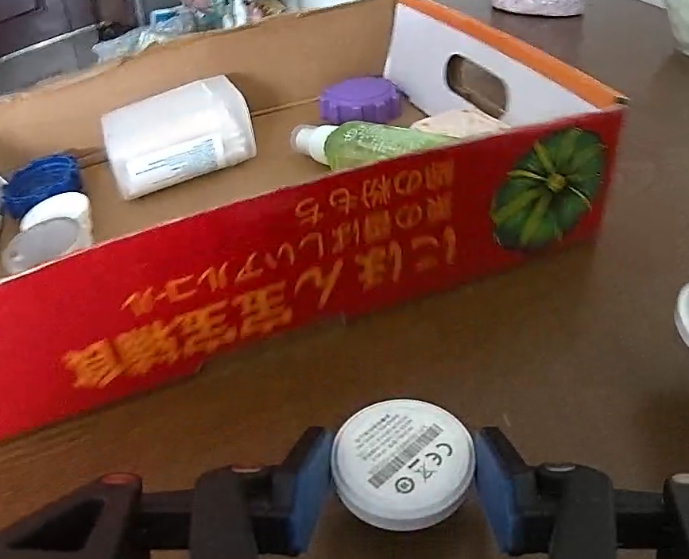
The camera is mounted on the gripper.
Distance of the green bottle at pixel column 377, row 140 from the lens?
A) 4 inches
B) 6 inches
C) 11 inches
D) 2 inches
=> C
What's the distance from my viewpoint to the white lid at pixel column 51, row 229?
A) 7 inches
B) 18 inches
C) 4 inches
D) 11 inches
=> D
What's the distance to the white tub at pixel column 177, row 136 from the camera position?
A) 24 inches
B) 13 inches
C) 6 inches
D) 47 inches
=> B
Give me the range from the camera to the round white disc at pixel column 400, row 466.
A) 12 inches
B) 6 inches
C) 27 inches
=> B
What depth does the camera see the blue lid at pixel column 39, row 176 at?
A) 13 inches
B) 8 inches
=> A
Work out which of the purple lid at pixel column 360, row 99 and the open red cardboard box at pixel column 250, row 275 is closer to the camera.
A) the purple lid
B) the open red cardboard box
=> B
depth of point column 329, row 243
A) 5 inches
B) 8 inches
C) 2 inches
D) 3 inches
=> B
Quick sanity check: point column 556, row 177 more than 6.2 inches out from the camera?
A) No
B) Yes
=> B
